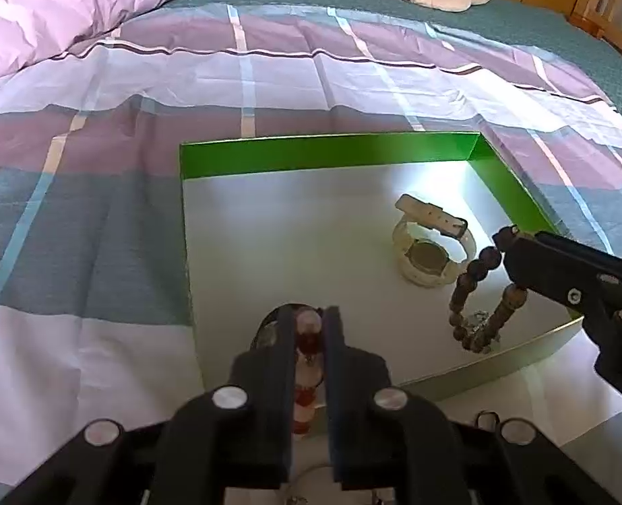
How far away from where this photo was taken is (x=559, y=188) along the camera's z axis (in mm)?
443

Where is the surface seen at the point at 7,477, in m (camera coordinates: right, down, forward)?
(-0.187, 0.147, 0.178)

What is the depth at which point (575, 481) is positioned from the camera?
54mm

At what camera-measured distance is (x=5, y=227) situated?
11.44 inches

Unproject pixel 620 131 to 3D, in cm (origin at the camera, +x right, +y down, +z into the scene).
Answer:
(58.9, -21.2, 59.8)

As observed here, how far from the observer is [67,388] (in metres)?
0.227

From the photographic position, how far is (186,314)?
0.916ft

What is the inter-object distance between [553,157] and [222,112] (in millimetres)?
437

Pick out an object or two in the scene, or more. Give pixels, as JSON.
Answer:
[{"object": "brown wooden-bead bracelet", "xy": [478, 284]}]

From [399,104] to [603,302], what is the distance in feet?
1.499

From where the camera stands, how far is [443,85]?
0.559 metres

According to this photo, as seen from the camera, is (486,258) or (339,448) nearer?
(339,448)

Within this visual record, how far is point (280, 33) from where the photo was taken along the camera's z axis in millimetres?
595

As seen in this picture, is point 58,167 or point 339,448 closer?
point 339,448

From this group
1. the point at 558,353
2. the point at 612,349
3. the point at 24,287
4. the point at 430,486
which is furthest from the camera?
the point at 558,353

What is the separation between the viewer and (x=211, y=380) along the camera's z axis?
252 mm

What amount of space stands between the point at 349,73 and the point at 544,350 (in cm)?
44.0

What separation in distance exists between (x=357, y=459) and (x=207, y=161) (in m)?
0.268
